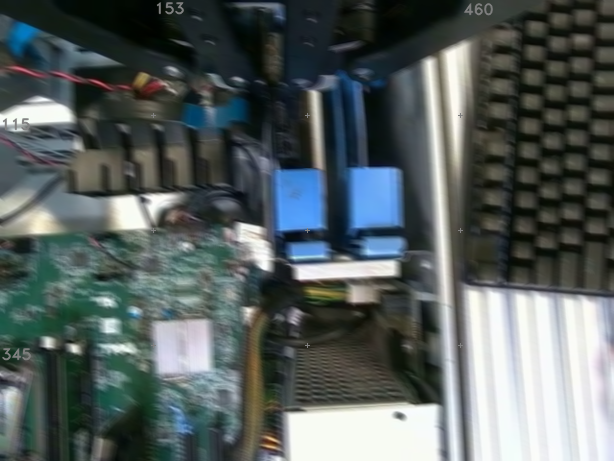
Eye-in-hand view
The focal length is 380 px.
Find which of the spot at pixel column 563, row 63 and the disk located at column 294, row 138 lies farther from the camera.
The spot at pixel column 563, row 63 lies farther out.
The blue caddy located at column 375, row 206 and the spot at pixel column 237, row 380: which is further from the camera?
The spot at pixel column 237, row 380, by depth.
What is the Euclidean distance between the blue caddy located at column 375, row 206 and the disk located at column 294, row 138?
Estimated: 4.8 cm.
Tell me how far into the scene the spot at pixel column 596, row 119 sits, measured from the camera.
Around 29.6 cm.
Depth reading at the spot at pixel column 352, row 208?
About 16.4 cm.
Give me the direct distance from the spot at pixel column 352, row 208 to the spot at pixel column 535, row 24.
Approximately 25.5 cm.
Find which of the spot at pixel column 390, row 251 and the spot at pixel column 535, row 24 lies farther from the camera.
The spot at pixel column 535, row 24 is the more distant one.
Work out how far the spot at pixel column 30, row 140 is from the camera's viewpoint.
25.2 cm from the camera.
